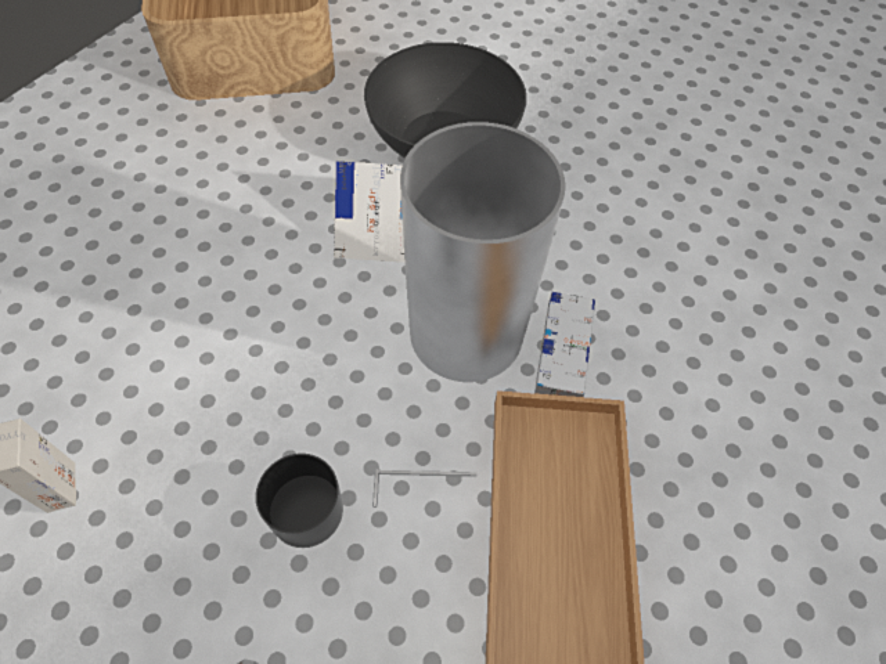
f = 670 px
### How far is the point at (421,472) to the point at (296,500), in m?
0.091

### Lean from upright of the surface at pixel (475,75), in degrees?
28

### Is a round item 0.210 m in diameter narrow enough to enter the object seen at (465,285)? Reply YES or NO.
NO

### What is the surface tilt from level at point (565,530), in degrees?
0

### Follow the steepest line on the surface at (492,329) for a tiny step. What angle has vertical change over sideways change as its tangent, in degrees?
89

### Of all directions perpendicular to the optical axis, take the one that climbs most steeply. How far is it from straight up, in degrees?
58

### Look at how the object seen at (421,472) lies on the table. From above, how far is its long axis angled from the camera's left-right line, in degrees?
1

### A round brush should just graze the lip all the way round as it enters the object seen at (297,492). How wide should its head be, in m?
0.052

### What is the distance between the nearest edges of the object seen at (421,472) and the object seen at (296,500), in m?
0.021

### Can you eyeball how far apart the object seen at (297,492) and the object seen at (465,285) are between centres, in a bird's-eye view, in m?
0.192

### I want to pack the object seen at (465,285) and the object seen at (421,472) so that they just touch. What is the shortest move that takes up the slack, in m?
0.075

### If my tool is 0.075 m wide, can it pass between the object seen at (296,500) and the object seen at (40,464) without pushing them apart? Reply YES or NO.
YES

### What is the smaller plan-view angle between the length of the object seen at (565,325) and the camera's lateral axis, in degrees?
78

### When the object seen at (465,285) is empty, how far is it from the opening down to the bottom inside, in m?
0.175

